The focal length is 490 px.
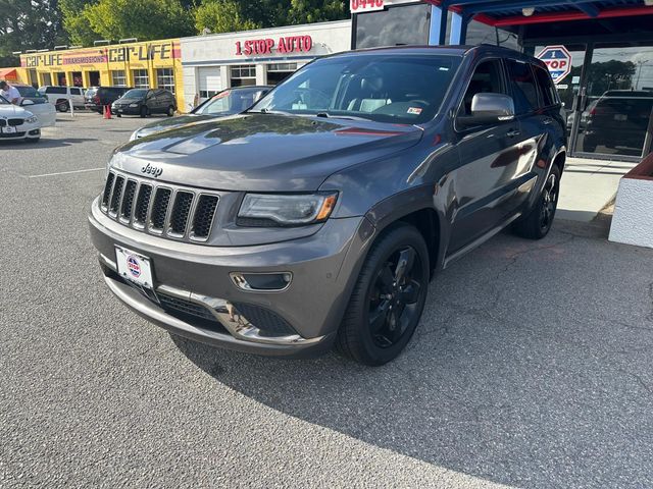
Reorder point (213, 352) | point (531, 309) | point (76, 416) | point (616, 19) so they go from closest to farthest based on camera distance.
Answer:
point (76, 416)
point (213, 352)
point (531, 309)
point (616, 19)

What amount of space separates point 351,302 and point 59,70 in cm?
5418

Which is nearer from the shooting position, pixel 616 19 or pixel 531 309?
pixel 531 309

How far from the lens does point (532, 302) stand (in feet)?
12.5

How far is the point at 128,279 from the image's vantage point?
263 centimetres

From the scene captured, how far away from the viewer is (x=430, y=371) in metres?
2.85

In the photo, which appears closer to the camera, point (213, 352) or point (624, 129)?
point (213, 352)

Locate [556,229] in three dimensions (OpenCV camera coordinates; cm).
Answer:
(274, -18, 590)

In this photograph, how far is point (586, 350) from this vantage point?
10.2 ft

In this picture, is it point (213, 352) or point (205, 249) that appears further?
point (213, 352)

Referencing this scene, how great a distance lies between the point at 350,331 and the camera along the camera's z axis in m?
2.50

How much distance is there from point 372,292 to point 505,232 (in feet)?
11.5

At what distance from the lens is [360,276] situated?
7.98 feet

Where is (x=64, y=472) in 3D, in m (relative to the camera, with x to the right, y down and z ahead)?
(-1.10, 0.96, 2.08)

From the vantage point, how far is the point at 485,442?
2.30 meters

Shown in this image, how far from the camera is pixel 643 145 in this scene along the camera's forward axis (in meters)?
10.4

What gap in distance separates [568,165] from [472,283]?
7.52 metres

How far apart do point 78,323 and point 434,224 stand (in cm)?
244

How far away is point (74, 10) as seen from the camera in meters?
55.9

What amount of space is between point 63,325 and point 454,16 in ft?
27.1

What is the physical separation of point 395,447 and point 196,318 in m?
1.13

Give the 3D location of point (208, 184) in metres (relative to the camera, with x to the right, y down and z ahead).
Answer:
(-0.54, -0.27, 2.26)

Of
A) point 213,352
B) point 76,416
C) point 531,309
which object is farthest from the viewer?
point 531,309
